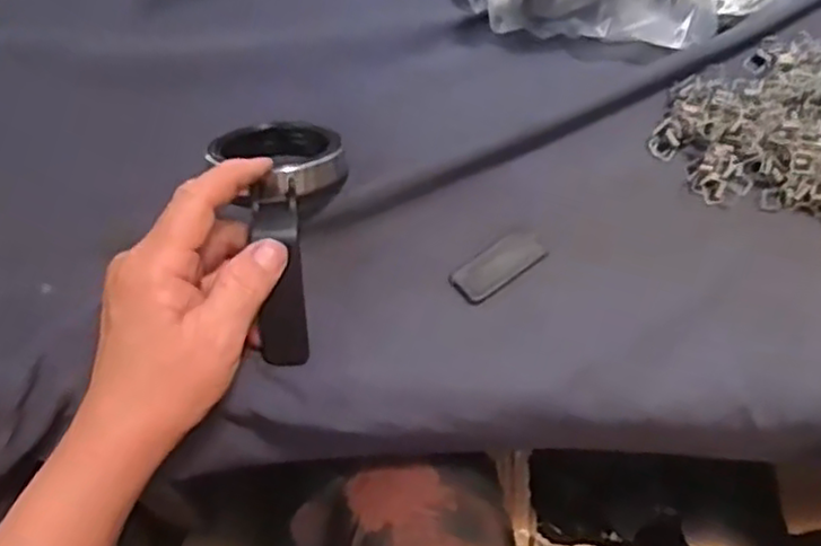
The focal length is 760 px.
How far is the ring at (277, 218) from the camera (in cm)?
36.9
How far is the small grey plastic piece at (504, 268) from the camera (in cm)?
39.4
